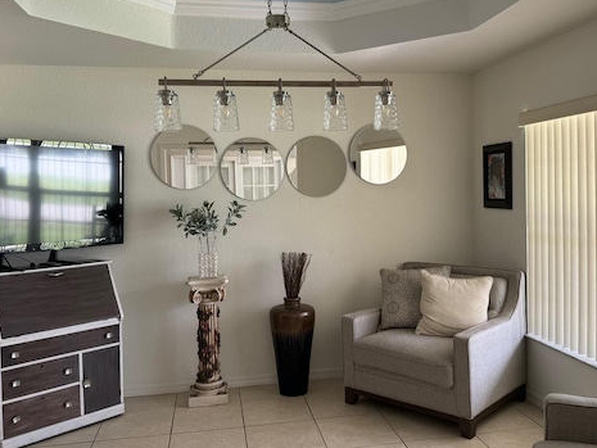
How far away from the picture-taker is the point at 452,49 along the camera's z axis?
365cm

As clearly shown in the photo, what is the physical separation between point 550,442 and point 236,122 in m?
1.83

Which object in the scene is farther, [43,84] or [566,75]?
[43,84]

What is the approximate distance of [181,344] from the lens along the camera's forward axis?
14.0ft

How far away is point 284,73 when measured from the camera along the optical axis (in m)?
4.22

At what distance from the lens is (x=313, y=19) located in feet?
12.0

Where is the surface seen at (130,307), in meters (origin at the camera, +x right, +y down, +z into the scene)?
(-1.24, 0.61, 4.18)

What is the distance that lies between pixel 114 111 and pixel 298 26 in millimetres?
1495

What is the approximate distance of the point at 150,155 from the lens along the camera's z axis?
4.14 metres

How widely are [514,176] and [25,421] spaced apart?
3.56 meters

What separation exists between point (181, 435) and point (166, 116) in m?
2.10

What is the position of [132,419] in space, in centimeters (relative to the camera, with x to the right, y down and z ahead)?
(-110, 129, 378)

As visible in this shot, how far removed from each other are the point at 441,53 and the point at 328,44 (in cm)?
80

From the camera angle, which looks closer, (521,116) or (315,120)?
(521,116)

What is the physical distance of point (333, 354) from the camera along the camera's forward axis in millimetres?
4474

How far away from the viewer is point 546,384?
11.9 ft

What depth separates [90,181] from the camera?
3851mm

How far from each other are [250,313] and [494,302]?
182 centimetres

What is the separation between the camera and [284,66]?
4.05m

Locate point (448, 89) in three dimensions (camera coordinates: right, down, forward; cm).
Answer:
(124, -111, 446)

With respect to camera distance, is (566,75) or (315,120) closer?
(566,75)
